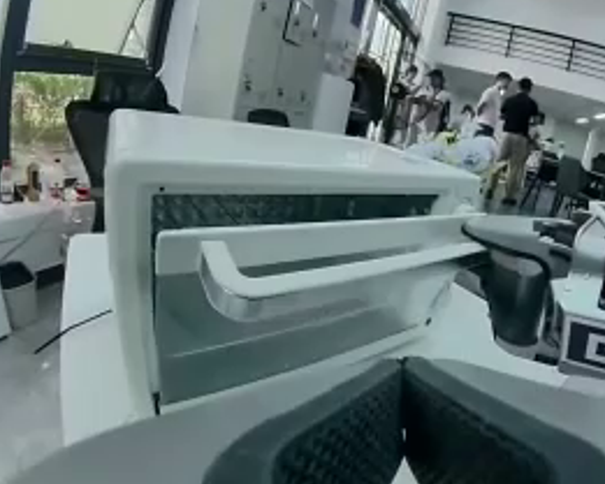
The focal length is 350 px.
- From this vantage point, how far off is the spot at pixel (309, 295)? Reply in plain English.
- The z-distance from the camera to the spot at pixel (309, 295) is 22.7 centimeters.
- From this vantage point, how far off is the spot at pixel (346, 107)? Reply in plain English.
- The z-distance from the camera to the spot at pixel (346, 107) is 291.9 centimeters.
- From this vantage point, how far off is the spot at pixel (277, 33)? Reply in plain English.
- The z-distance from the camera to the spot at pixel (277, 33) is 187.9 centimeters.
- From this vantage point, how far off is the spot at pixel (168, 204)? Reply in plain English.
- The z-distance from the camera to the spot at pixel (168, 204) is 27.7 centimeters.
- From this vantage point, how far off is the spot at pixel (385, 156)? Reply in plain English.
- The z-distance from the camera to the spot at pixel (385, 156) is 43.9 centimeters.
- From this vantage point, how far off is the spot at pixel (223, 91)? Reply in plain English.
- The z-distance from the camera to the spot at pixel (223, 91) is 187.6 centimeters.
